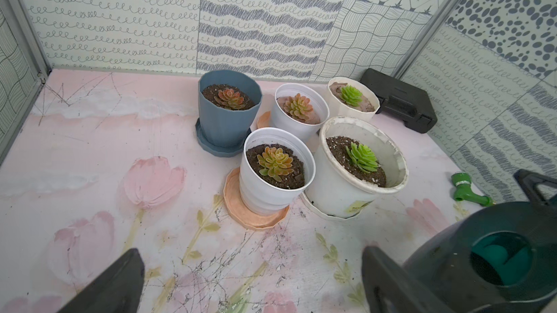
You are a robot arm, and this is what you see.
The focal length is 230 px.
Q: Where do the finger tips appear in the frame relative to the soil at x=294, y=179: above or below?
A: In the frame, the finger tips are below the soil at x=294, y=179.
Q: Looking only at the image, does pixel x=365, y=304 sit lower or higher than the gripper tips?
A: Pixel x=365, y=304 is lower in the image.
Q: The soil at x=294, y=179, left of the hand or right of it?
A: Looks like right.
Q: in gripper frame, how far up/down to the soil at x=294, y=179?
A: You'd move 0.16 metres down.
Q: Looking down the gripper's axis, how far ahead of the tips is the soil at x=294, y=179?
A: 0.26 metres.
